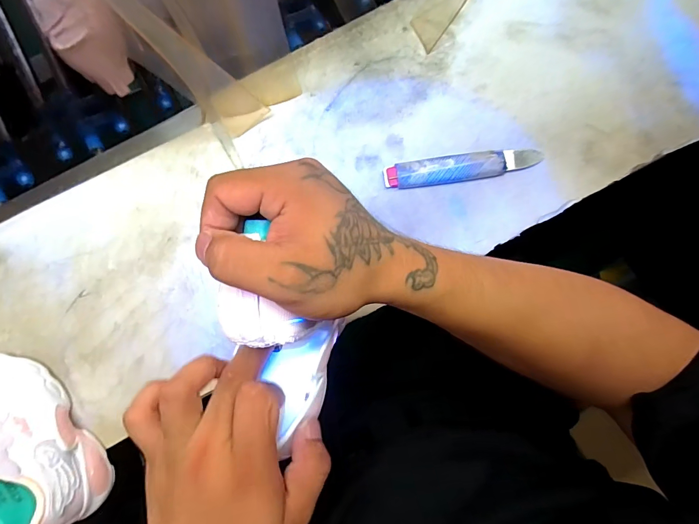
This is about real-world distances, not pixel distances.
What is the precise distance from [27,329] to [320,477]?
0.374 metres

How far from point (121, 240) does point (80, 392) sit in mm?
166

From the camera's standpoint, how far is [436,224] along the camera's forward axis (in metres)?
0.392

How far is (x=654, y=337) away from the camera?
9.79 inches

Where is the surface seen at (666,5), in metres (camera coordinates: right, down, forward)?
(0.332, -0.269, 0.387)

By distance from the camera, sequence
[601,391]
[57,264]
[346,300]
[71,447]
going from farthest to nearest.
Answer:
[57,264] > [71,447] > [601,391] > [346,300]

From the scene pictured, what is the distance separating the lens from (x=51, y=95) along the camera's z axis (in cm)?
46.5

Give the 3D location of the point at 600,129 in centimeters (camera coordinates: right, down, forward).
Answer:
(26.8, -14.2, 39.4)

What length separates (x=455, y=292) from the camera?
0.737 ft

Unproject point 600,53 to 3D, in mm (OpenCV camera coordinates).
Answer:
(268, -223, 395)

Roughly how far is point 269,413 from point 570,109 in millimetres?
419

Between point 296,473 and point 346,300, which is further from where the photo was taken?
point 296,473

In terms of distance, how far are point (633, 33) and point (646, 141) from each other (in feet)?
0.371

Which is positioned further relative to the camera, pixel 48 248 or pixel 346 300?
pixel 48 248

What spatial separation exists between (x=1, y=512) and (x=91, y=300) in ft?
0.621

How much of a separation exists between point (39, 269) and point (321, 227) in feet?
1.270

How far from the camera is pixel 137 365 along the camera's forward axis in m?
0.397

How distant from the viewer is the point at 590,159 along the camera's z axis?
39.1 centimetres

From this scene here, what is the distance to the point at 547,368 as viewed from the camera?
10.42 inches

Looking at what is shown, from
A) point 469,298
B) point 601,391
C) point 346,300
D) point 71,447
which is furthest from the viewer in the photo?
point 71,447

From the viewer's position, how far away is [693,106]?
0.402 m

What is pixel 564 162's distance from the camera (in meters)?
0.394
